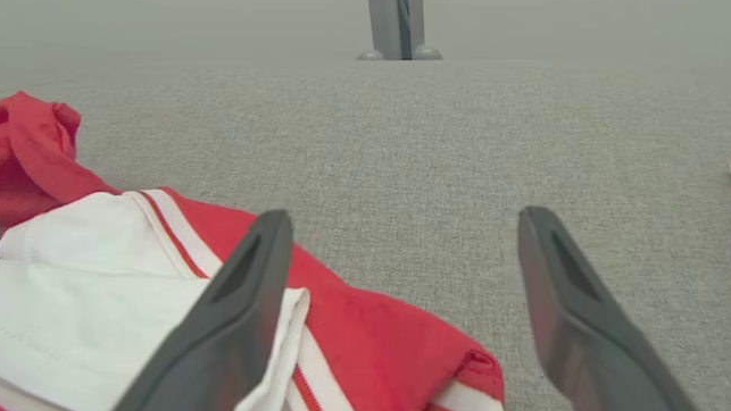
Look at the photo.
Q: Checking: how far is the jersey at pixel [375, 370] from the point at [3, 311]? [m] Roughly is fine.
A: Around 0.12 m.
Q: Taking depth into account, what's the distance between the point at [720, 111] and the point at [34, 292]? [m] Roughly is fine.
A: Around 0.36 m.
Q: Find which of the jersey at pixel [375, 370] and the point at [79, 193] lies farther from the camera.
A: The point at [79, 193].
